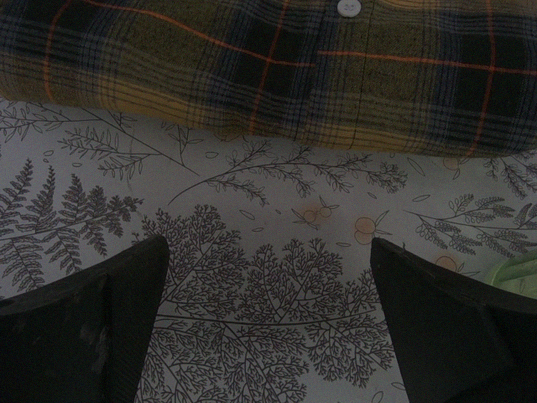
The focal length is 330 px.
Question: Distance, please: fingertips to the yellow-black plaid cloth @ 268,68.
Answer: 9.1 cm

